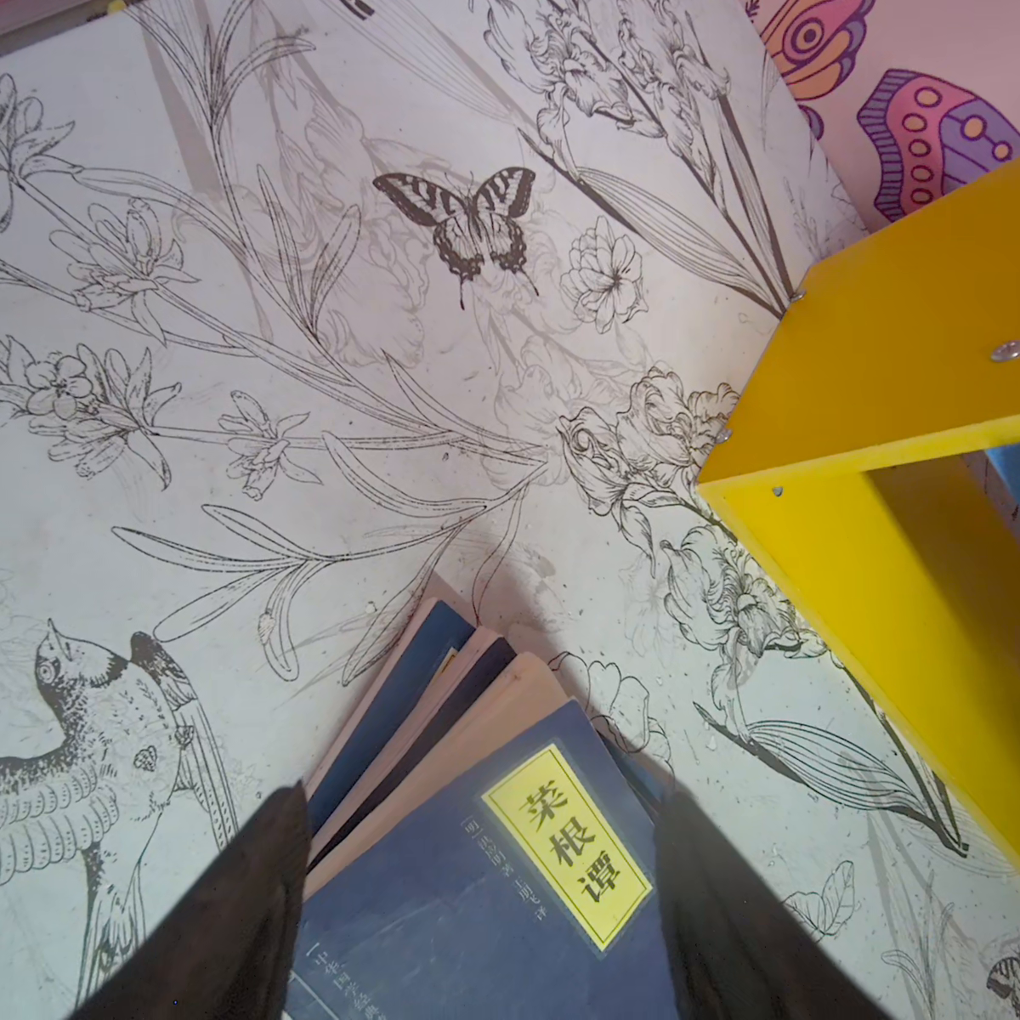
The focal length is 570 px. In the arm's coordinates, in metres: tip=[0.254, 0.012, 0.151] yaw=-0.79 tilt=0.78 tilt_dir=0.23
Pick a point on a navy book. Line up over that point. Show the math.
Navy book: at (497, 911)
Spot straight below the gripper: (301, 703)
Gap right in the picture ≈ 0.066 m
Gap up in the picture ≈ -0.068 m
Picture right, in the arm's axes = (cos(yaw), sin(yaw)) = (cos(-0.79), sin(-0.79)) = (0.704, -0.710)
Picture up, in the arm's axes = (-sin(yaw), cos(yaw)) = (0.710, 0.704)
Move = gap right * picture right + gap up * picture up = 0.066 * (0.704, -0.710) + (-0.068) * (0.710, 0.704) = (-0.002, -0.095) m
Goal = tip + move = (0.254, 0.012) + (-0.002, -0.095) = (0.252, -0.083) m
Length of the move = sqrt((-0.002)^2 + (-0.095)^2) = 0.095 m
Lined up before the move (within 0.02 m)? 0.095 >= 0.02, so no
